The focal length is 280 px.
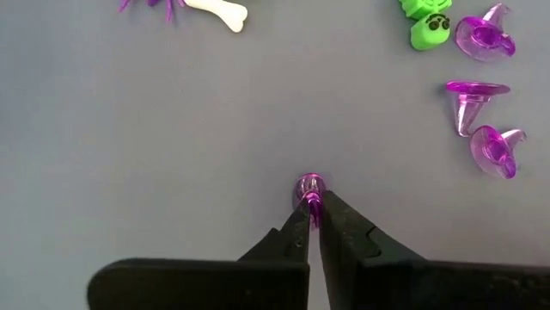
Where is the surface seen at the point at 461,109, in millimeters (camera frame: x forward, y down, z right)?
(113, -20, 76)

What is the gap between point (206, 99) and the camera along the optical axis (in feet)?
0.36

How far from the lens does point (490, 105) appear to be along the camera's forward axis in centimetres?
11.5

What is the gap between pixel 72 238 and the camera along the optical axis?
114 millimetres

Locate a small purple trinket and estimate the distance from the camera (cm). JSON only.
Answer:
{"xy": [310, 187], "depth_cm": 11.5}

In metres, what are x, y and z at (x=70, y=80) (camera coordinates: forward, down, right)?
(0.109, -0.031, -0.082)

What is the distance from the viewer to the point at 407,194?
0.12 m

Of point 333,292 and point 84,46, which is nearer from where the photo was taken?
point 333,292

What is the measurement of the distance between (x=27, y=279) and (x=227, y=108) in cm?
10.9

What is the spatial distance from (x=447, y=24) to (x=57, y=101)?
0.501 feet

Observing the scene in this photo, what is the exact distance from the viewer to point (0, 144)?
0.11m

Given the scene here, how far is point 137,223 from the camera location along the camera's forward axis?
11.4 centimetres

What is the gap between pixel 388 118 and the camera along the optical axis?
0.376ft

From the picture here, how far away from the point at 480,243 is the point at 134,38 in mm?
168

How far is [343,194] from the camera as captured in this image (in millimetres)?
117

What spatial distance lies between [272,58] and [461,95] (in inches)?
3.06
